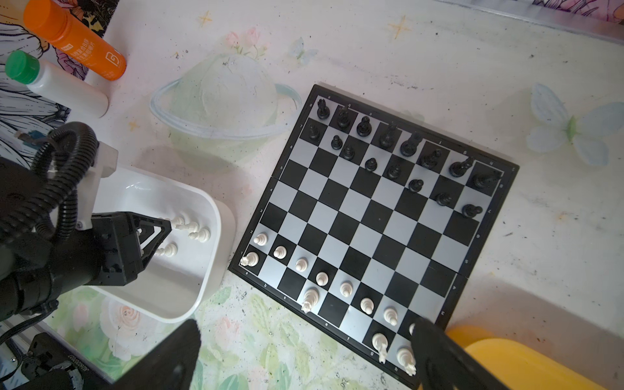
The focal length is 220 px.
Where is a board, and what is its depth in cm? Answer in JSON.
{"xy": [373, 233], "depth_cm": 28.8}
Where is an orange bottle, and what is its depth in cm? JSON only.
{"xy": [48, 20], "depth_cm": 30.9}
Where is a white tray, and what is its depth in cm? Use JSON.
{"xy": [180, 279], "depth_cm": 34.7}
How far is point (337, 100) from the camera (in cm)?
31.4
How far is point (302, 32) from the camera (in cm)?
35.4
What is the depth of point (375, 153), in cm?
29.7
